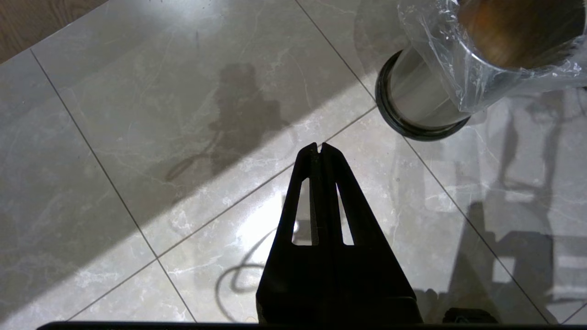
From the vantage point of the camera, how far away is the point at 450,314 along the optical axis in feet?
1.98

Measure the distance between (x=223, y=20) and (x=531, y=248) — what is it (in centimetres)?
89.2

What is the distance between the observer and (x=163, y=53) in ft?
2.36

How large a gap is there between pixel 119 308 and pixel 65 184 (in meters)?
0.30

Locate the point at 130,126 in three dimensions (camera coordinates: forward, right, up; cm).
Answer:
(68.7, -37.8, 10.5)

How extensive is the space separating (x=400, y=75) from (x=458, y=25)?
22.5 cm

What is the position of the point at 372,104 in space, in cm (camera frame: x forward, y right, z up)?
(70.7, 18.6, 15.9)

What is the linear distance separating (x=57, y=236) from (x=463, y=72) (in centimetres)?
84.3

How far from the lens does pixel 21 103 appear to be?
70.0 centimetres

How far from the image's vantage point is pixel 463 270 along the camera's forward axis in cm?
64.4

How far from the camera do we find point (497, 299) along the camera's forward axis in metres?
0.63

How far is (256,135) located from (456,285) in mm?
548

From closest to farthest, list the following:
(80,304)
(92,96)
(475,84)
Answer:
1. (475,84)
2. (80,304)
3. (92,96)

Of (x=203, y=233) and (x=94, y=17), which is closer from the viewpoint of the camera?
(x=203, y=233)

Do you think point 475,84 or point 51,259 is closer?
point 475,84

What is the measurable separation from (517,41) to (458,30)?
0.21 m

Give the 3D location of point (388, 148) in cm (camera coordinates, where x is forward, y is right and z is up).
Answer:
(68.8, 21.7, 5.4)

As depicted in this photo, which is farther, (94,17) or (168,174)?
(94,17)

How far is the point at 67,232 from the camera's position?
659mm

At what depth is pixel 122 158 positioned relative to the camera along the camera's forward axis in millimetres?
675

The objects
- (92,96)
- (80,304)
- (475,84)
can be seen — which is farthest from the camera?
(92,96)

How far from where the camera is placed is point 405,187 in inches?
26.50

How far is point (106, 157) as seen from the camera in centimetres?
67.6
